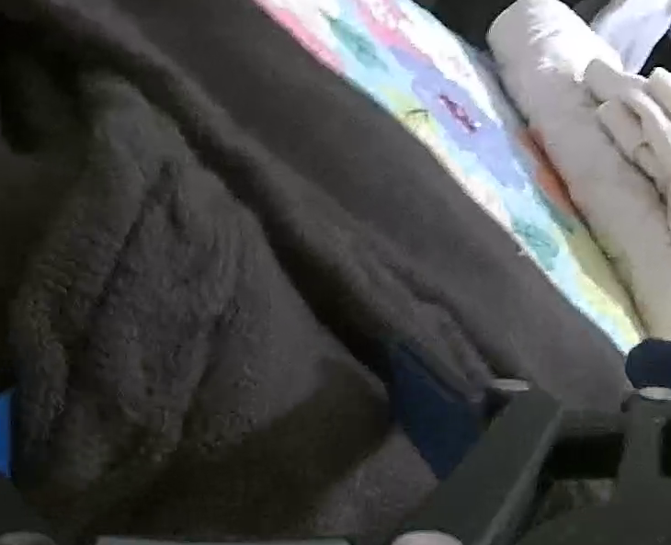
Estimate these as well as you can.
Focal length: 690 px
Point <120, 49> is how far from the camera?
187 mm

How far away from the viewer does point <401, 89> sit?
529 mm

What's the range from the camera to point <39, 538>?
64 mm

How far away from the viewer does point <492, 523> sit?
72 mm

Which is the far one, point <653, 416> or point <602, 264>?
Point <602, 264>

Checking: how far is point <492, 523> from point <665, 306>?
560 mm

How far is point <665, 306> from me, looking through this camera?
560 mm

